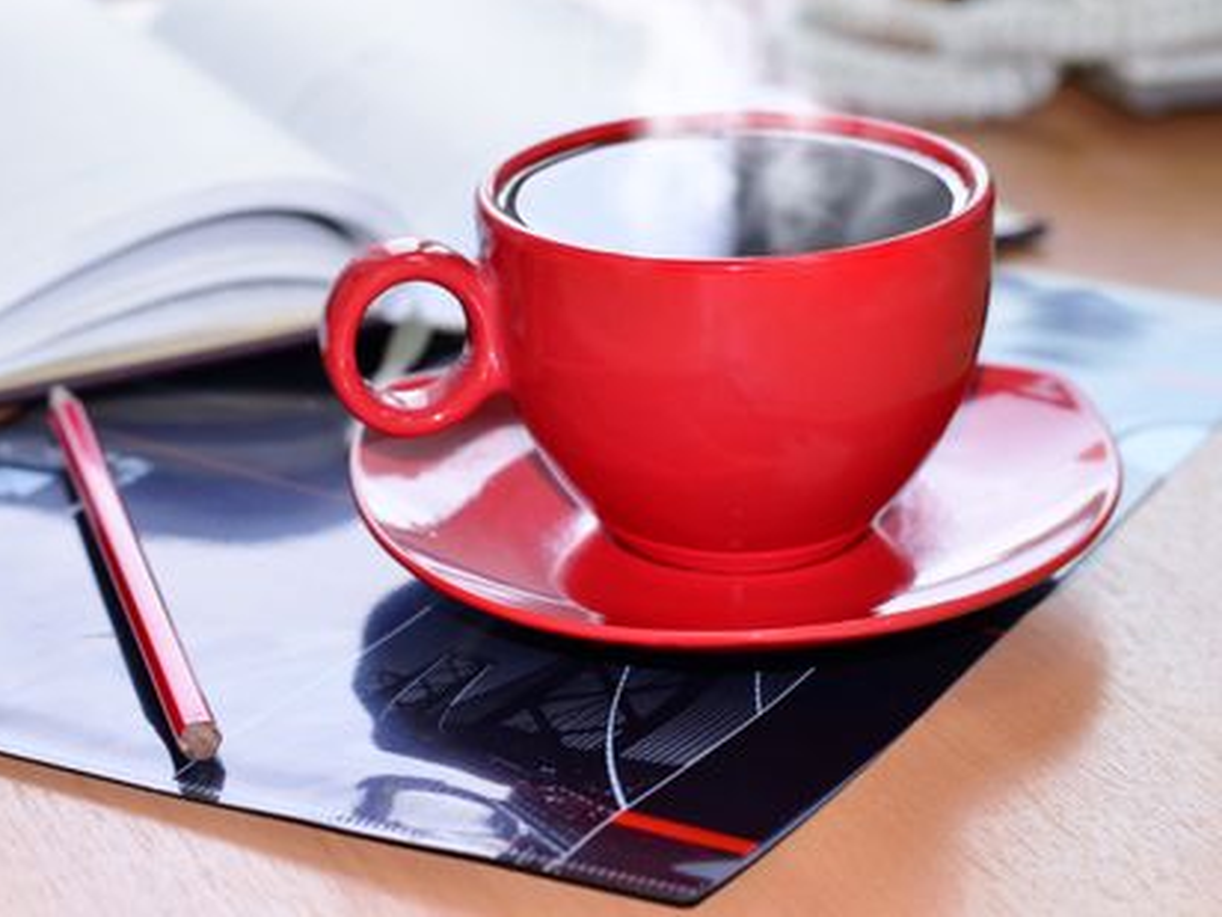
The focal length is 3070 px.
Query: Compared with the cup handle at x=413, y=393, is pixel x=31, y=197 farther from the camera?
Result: yes
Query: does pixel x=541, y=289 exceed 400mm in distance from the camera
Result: yes
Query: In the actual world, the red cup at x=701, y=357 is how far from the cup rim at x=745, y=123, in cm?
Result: 7.5cm
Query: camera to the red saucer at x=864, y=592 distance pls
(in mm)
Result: 572mm
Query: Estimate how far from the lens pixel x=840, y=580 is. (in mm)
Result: 578mm
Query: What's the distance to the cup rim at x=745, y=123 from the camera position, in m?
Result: 0.611m
